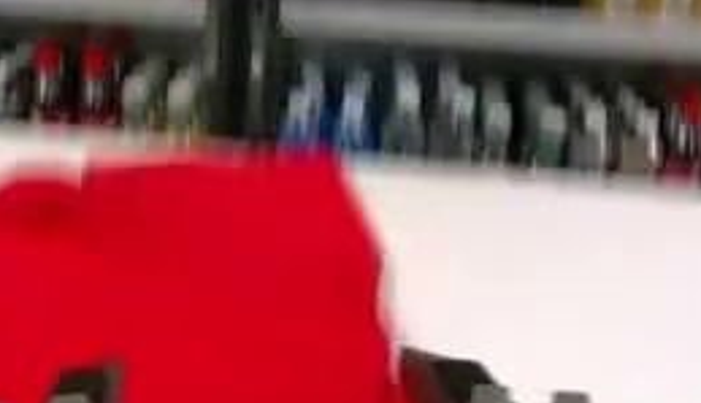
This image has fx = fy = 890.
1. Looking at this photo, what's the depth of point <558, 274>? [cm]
43.3 centimeters, roughly.
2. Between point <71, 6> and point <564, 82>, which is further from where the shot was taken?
Probably point <564, 82>.
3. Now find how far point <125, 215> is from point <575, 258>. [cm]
My estimate is 22.5 centimeters.
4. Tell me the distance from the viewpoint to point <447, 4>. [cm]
About 127.1 centimeters from the camera.
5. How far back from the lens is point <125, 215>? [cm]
About 43.1 centimeters from the camera.
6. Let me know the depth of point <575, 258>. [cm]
Around 45.2 centimeters.
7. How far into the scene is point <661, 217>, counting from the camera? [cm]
It's 49.9 centimeters away.
